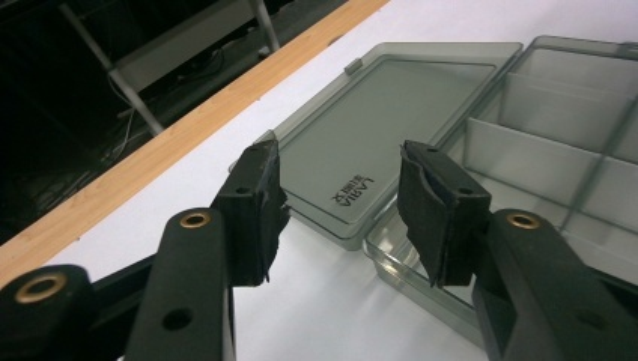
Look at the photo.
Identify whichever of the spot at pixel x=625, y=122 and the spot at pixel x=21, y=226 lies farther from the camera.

The spot at pixel x=21, y=226 is deeper.

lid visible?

Yep

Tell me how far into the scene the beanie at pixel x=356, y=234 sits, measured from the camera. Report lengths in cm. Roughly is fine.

I can't tell, because I don't see any beanie.

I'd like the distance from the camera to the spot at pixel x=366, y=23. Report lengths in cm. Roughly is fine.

39cm.

